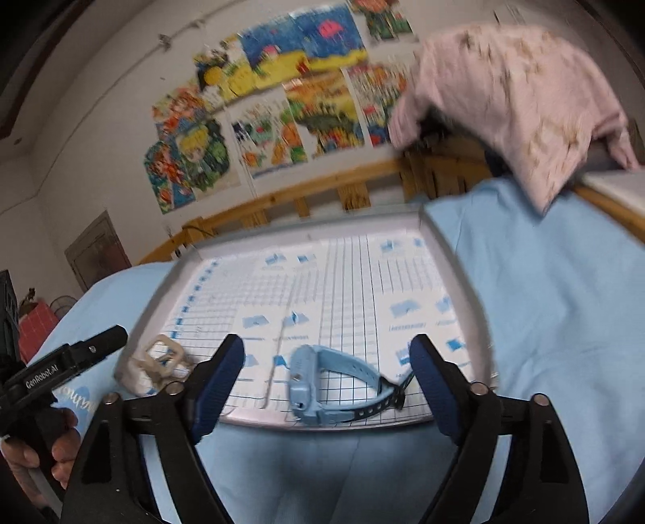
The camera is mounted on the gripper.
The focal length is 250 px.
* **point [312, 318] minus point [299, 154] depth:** -74 centimetres
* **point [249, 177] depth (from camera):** 102 centimetres
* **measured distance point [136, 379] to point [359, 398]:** 25 centimetres
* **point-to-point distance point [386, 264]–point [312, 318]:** 10 centimetres
